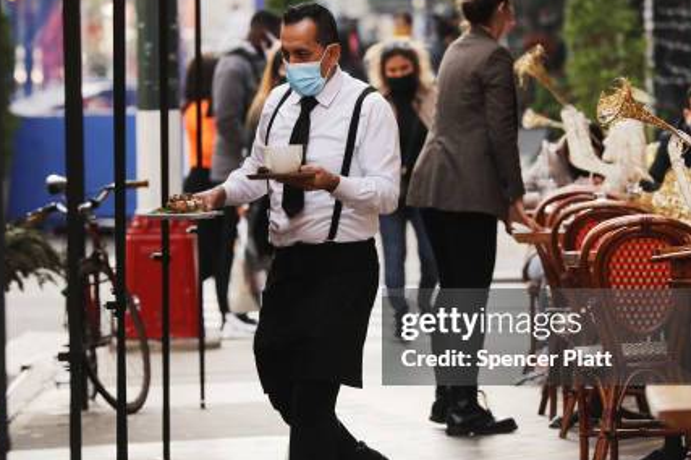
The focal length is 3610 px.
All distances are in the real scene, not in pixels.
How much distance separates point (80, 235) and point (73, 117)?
1.23ft

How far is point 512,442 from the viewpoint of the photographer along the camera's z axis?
17261 millimetres

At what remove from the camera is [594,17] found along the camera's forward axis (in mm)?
37168

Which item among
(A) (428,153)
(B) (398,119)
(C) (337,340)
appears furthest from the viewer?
(B) (398,119)

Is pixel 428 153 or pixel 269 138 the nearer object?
pixel 269 138

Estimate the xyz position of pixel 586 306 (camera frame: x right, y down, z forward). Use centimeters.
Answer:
(106, 34, 1595)

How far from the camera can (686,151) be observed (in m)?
19.0

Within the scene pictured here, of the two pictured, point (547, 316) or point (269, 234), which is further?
point (547, 316)

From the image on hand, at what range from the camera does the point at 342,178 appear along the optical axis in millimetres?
12541

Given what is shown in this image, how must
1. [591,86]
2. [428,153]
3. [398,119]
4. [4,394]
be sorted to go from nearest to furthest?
[4,394] → [428,153] → [398,119] → [591,86]

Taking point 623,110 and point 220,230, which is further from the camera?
point 220,230

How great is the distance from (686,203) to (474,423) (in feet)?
9.06

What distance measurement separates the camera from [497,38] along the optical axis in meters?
17.5

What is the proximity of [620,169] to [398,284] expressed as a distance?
5893 millimetres

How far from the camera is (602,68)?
121 feet

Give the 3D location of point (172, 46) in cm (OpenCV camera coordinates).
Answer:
(-116, -123, 2412)

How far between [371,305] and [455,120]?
4331 millimetres

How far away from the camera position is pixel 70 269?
10.9 m

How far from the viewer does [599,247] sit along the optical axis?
49.1 feet

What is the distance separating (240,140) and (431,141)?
762 cm

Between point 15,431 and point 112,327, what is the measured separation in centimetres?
129

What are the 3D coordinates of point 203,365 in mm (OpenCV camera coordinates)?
(-755, 716, 19138)

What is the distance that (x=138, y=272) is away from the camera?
2384cm
